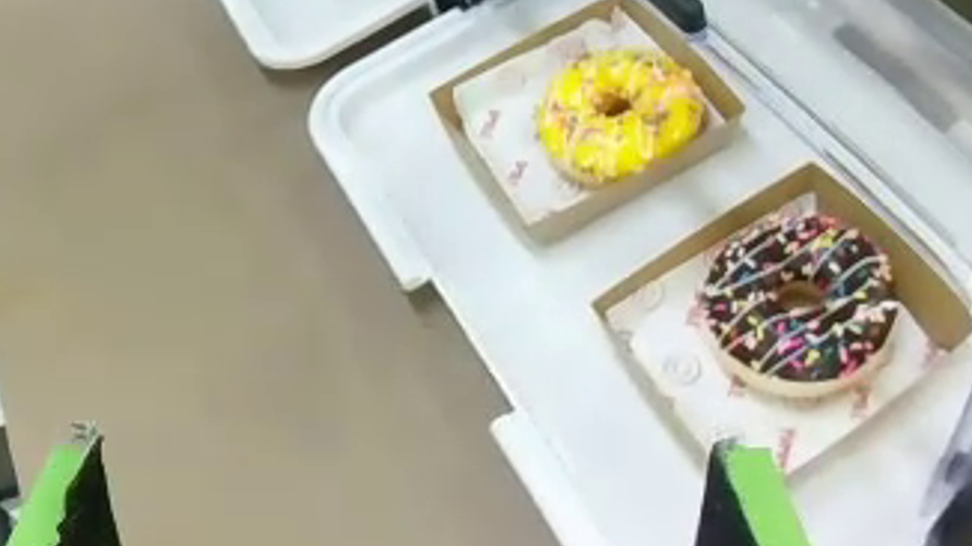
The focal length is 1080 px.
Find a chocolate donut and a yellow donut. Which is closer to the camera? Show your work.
Chocolate donut: pixel (797, 296), depth: about 47.9 cm
Yellow donut: pixel (624, 111), depth: about 60.9 cm
Comparison: 47.9 < 60.9
Closer to the camera: chocolate donut
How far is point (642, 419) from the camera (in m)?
0.500
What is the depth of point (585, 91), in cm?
61.1
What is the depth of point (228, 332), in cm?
62.7
